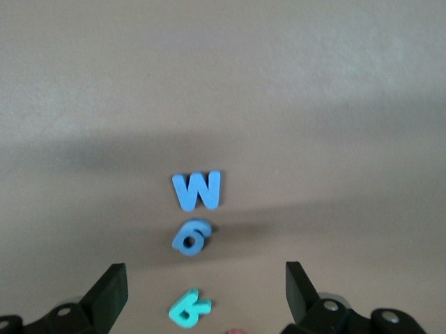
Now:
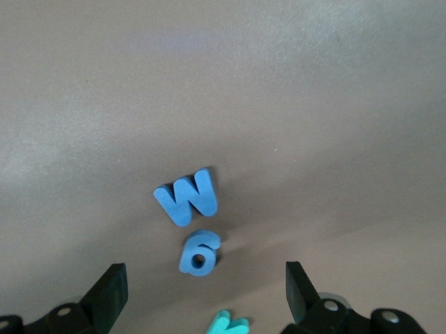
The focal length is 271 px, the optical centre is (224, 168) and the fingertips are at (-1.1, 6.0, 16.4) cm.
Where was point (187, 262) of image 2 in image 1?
[179, 240]
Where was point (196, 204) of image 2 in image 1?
[202, 197]
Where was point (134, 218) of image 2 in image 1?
[149, 192]
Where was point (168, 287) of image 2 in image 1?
[156, 256]
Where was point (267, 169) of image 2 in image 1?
[268, 186]
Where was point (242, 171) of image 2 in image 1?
[247, 182]
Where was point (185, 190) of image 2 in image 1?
[198, 183]
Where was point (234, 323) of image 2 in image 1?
[201, 301]
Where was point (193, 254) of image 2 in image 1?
[187, 235]
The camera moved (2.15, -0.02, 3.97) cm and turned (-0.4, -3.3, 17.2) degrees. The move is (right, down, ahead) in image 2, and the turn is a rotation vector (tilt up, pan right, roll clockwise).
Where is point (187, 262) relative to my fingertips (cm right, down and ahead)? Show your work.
Match in image 1: (179, 240)
Lens distortion: small
Corrected for the turn = (179, 240) rotated by (0.4, 3.3, -17.2) degrees = (218, 245)
Parallax in x = 218 − 187 = 31 px
Pixels from centre = 218 − 224 = -6 px
Depth = (focal length × move right − pixels from centre × move ahead) ÷ parallax = (271 × 2.15 − (-6) × 3.97) ÷ 31 = (582.65 − (-23.82)) ÷ 31 = 606.47 ÷ 31 = 19.6 cm
Right of the camera = (x − centre x) × depth ÷ focal length = (187 − 224) × 19.6 ÷ 271 = -2.7 cm
Down from the camera = (y − centre y) × depth ÷ focal length = (262 − 168) × 19.6 ÷ 271 = 6.8 cm
Offset = (right, down, depth) − fingertips = (-2.7, 6.8, 19.6) − (-1.1, 6.0, 16.4) = (-1.6, 0.8, 3.2) cm
Between the fingers? no
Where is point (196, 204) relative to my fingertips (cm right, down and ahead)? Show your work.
Match in image 1: (202, 197)
Lens distortion: small
Corrected for the turn = (202, 197) rotated by (0.4, 3.3, -17.2) degrees = (227, 198)
Parallax in x = 227 − 196 = 31 px
Pixels from centre = 227 − 224 = 3 px
Depth = (focal length × move right − pixels from centre × move ahead) ÷ parallax = (271 × 2.15 − 3 × 3.97) ÷ 31 = (582.65 − 11.91) ÷ 31 = 570.74 ÷ 31 = 18.4 cm
Right of the camera = (x − centre x) × depth ÷ focal length = (196 − 224) × 18.4 ÷ 271 = -1.9 cm
Down from the camera = (y − centre y) × depth ÷ focal length = (204 − 168) × 18.4 ÷ 271 = 2.4 cm
Offset = (right, down, depth) − fingertips = (-1.9, 2.4, 18.4) − (-1.1, 6.0, 16.4) = (-0.8, -3.6, 2.0) cm
Between the fingers? no
